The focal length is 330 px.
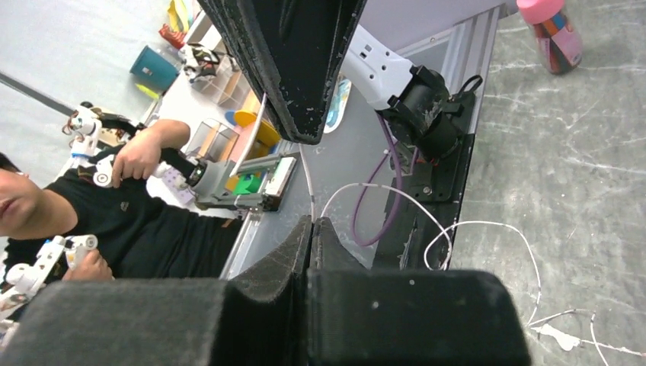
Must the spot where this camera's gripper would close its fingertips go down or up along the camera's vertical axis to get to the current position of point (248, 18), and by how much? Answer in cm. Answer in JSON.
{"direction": "up", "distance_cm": 6.6}

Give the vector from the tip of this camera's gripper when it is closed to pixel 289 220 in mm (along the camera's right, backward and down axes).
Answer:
(-80, -574, 67)

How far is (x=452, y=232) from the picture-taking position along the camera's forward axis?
444mm

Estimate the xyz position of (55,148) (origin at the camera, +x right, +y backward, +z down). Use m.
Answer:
(-1.784, -2.135, -0.216)

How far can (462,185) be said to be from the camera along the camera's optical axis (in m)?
0.467

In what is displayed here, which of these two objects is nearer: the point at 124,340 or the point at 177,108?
the point at 124,340

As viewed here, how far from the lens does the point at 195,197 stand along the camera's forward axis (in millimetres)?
1066

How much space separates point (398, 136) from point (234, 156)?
211.1 centimetres

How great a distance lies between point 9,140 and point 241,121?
1393 millimetres

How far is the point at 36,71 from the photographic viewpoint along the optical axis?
83.33 inches

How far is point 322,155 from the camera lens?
0.762 meters

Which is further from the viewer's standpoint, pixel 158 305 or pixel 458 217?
pixel 458 217

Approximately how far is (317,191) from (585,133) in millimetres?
464

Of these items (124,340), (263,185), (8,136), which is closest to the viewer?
(124,340)

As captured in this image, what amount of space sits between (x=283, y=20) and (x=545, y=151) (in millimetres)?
419

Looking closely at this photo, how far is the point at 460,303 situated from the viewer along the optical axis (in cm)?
3.2

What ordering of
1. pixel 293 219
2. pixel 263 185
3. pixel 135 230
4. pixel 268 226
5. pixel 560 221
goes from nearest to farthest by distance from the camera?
pixel 560 221, pixel 293 219, pixel 268 226, pixel 263 185, pixel 135 230

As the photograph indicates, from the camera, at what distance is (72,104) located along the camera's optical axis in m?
2.222

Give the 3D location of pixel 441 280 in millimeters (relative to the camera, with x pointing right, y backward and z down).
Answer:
(11, -33, 10)

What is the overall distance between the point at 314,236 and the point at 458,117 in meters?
0.479

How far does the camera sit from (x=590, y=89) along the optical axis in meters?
0.408

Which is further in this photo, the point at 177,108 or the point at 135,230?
the point at 177,108

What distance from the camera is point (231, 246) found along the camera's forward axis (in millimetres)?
1086

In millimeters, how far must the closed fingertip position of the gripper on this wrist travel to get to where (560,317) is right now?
308

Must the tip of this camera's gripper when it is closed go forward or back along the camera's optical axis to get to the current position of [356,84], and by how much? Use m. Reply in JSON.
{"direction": "forward", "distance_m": 0.276}

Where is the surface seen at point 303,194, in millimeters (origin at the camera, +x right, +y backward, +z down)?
(-57, -738, 30)

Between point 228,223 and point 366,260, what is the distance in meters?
0.736
